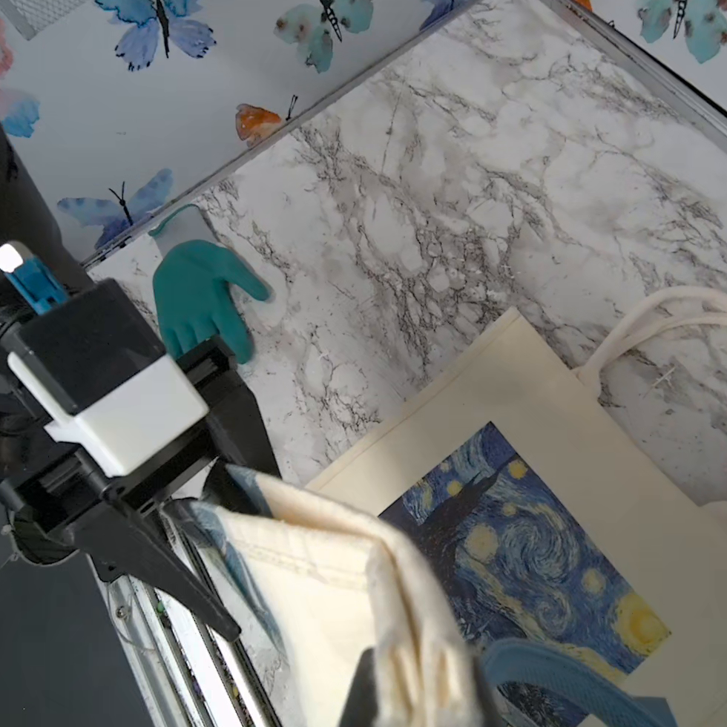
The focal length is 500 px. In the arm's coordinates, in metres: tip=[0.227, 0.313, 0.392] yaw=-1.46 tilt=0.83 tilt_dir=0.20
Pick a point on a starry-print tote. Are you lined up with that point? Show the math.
Starry-print tote: pixel (521, 563)
Going straight down, the gripper lands at: (448, 619)
Gap right in the image ≈ 0.067 m
Gap up in the image ≈ 0.045 m
Image right, in the arm's axes = (cos(yaw), sin(yaw)) = (cos(-1.46), sin(-1.46)) = (0.111, -0.994)
Image up, in the arm's axes = (-sin(yaw), cos(yaw)) = (0.994, 0.111)
Move = gap right * image right + gap up * image up = 0.067 * (0.111, -0.994) + 0.045 * (0.994, 0.111) = (0.052, -0.062) m
Goal = tip + move = (0.227, 0.313) + (0.052, -0.062) = (0.279, 0.251) m
Distance to move = sqrt(0.052^2 + (-0.062)^2) = 0.081 m
Lined up (within 0.02 m)? 0.081 >= 0.02, so no
